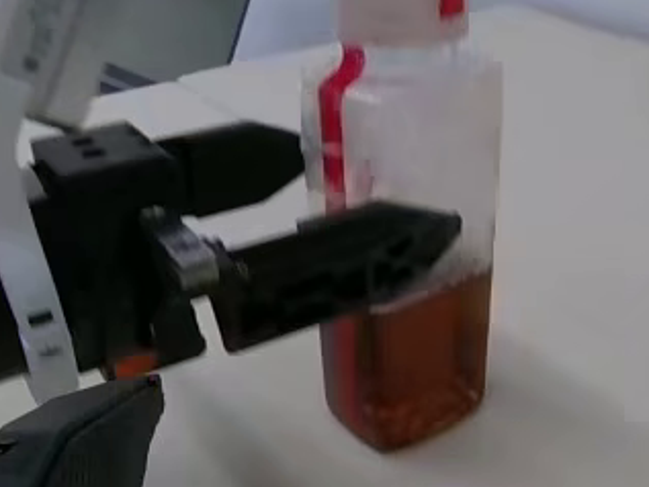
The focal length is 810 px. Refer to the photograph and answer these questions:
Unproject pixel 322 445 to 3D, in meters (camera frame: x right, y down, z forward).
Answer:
(0.000, 0.075, 0.296)

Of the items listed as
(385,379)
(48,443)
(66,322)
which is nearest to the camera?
(48,443)

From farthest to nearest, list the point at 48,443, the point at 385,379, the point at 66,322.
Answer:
1. the point at 385,379
2. the point at 66,322
3. the point at 48,443

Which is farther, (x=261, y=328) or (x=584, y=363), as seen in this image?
(x=584, y=363)

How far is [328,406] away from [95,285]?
0.439 feet

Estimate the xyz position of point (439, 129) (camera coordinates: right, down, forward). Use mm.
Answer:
(36, -34, 252)

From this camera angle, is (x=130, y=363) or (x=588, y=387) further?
(x=588, y=387)

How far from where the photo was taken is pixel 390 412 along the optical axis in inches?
11.16

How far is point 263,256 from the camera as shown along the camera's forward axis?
204mm

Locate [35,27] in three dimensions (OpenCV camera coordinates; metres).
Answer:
(-0.062, -0.046, 0.181)

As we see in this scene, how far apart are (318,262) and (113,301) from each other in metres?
0.05

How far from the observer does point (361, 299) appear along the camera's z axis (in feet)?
0.75

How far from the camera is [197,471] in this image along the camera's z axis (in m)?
0.29

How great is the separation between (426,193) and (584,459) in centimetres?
11.5

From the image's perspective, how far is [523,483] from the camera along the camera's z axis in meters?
0.27

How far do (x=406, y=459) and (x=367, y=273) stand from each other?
0.10 m

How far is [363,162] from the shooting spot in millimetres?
251

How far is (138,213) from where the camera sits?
213 mm

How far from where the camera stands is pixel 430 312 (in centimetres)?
27.5

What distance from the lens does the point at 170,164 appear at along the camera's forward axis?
0.729 feet

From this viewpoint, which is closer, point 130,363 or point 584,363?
point 130,363

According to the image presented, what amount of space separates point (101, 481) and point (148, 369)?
0.503 feet

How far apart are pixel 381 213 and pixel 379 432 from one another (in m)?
0.09
